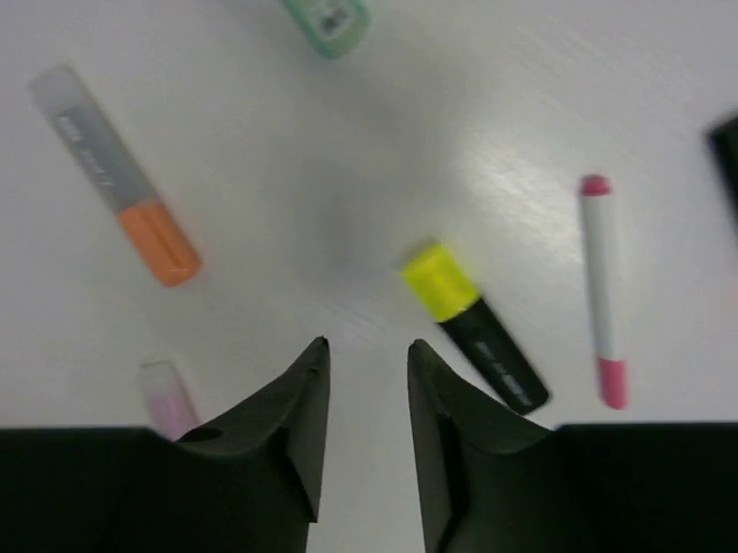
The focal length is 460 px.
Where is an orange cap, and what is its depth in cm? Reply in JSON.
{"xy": [159, 243], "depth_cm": 23.2}
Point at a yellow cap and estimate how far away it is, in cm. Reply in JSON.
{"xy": [439, 281], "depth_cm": 22.1}
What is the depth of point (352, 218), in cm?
23.1
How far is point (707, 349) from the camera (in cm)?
23.2
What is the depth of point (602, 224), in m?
0.218
